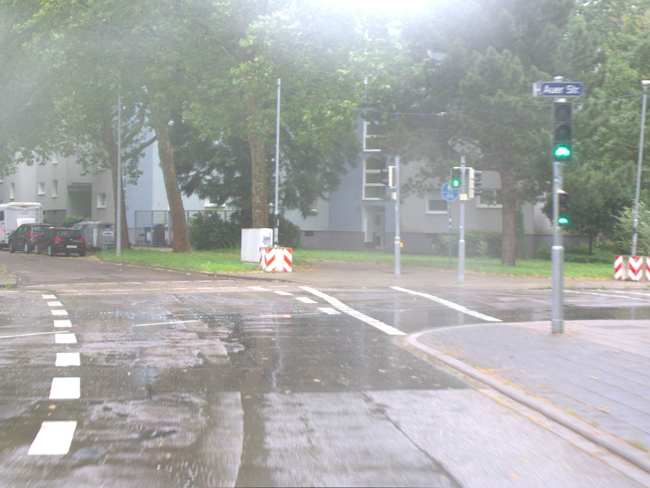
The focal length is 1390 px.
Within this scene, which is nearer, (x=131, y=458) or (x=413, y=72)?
(x=131, y=458)

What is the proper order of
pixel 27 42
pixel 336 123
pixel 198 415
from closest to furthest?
pixel 198 415, pixel 336 123, pixel 27 42

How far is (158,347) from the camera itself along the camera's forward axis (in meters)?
16.7

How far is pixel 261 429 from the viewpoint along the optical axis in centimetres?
1035

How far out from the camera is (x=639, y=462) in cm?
892

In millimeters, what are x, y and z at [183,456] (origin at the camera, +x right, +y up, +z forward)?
(-938, -1395, 9188)

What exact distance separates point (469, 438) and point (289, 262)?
1293 inches

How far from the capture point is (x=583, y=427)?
34.5 ft

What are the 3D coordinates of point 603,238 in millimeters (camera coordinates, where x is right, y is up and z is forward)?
(15051, 295, 75230)

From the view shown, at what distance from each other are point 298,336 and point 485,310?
18285mm

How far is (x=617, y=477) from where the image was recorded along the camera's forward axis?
8.49 m

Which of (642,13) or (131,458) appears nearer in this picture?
(131,458)

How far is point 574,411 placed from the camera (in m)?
11.3

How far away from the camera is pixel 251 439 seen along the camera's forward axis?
987cm

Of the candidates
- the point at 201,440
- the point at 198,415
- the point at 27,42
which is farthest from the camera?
the point at 27,42

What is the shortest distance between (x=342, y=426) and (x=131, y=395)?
7.71 feet

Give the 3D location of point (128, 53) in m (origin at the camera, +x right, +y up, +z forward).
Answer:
(-6.51, 6.26, 46.00)

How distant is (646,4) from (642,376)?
188 ft

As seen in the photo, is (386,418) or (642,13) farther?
(642,13)

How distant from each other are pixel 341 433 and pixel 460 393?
2588 mm

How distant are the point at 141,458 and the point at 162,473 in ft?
2.13

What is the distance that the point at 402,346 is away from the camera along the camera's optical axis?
56.2 feet

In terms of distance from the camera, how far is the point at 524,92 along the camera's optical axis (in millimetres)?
44048
